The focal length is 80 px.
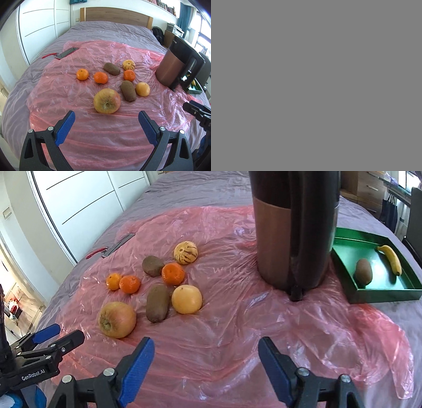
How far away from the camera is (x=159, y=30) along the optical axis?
1188mm

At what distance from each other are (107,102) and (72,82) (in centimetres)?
15.2

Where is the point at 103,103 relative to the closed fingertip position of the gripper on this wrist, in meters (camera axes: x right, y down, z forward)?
(-0.004, 0.000, 0.057)

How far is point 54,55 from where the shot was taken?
0.411m

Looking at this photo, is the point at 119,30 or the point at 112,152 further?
the point at 119,30

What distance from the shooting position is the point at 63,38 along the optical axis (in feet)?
2.038

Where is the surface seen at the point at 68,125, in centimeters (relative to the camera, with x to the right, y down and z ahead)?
(-4.7, 4.6, 8.7)

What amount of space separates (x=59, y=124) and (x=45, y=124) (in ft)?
0.496

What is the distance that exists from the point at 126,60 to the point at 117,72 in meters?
0.079

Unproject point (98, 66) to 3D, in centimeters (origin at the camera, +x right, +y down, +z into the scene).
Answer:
(-3.1, -8.9, 31.7)

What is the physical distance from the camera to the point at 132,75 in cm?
27.8

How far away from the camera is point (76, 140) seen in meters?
0.143

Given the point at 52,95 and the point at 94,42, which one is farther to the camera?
the point at 94,42

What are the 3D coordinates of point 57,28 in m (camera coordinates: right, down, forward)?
(-0.801, -0.988, 0.868)

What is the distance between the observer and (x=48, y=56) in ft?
1.314

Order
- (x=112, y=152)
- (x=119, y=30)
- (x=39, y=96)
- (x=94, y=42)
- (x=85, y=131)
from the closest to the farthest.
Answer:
(x=112, y=152) → (x=85, y=131) → (x=39, y=96) → (x=94, y=42) → (x=119, y=30)

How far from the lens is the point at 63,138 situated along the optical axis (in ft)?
0.227

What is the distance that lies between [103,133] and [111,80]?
0.183 m

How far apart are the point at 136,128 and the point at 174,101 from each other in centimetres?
20.6

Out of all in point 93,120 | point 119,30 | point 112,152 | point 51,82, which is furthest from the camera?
point 119,30

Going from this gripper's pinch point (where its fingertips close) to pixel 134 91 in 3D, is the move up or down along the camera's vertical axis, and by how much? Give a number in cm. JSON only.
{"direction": "up", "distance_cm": 2.7}

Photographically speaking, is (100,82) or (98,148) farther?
(100,82)

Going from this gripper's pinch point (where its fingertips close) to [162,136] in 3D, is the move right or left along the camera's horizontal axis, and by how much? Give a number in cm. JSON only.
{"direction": "right", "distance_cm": 5.2}

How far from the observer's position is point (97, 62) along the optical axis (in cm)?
33.2

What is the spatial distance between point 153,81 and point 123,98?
0.566 feet

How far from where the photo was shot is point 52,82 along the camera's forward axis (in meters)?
0.254

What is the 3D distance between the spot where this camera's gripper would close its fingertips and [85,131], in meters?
0.083
